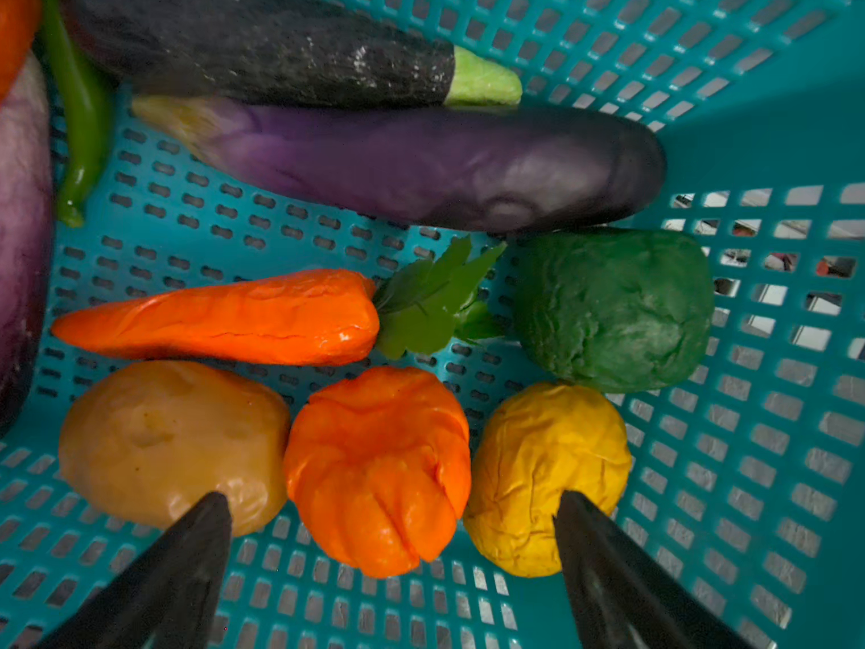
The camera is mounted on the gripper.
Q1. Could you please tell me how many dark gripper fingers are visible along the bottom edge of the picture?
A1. Two gripper fingers

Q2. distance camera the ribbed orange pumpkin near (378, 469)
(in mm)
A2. 124 mm

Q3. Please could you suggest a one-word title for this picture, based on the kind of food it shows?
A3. Vegetables

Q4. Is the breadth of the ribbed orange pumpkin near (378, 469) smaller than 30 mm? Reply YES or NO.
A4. NO

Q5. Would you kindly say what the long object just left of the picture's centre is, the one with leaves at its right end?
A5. It is an orange carrot, which looks like an artificial one.

